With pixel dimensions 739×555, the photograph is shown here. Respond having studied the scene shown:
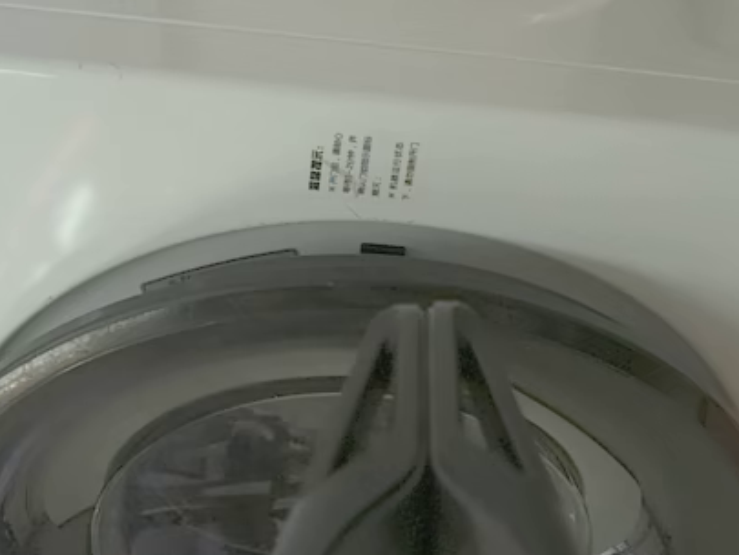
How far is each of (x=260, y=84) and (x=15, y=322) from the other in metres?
0.18

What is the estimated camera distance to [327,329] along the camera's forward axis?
1.298 ft

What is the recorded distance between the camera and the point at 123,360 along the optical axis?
1.337 ft

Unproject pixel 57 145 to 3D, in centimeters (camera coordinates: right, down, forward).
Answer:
(-13.3, -5.6, 38.3)

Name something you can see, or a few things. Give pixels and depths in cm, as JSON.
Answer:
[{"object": "door", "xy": [692, 479], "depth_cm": 46.0}]

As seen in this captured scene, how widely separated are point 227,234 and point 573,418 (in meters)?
0.19

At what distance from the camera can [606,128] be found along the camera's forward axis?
1.239 ft

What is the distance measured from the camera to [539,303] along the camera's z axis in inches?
15.06

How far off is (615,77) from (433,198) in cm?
10.3

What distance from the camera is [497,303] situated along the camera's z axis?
37.9 cm

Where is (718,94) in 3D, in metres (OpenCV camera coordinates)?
(0.160, -0.085, 0.409)

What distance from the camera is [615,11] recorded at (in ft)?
1.59

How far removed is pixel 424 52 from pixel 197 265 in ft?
0.46

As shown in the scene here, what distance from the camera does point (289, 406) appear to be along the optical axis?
1.501 feet

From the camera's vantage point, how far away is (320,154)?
1.263 ft
